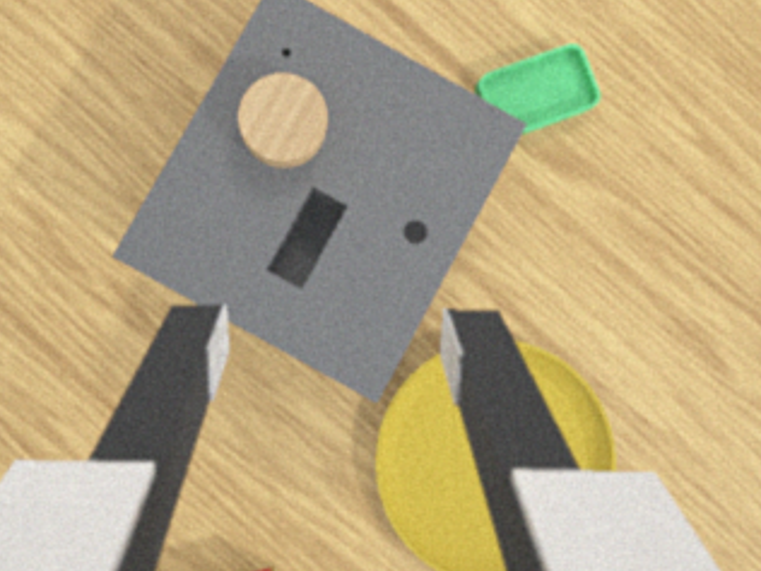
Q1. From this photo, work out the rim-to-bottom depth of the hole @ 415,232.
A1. 1.0 cm

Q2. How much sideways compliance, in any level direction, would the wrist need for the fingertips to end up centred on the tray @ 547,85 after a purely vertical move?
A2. 20.1 cm

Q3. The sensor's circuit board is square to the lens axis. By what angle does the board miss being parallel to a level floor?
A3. 8 degrees

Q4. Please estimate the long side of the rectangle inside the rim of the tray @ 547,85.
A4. 6.9 cm

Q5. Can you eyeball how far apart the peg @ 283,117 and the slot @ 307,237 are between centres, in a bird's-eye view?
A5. 6.1 cm

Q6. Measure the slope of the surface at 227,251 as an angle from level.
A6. 0 degrees

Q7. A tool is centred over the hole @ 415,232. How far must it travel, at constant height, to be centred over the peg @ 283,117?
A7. 9.0 cm

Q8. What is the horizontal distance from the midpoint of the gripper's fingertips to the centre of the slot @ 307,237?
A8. 3.7 cm

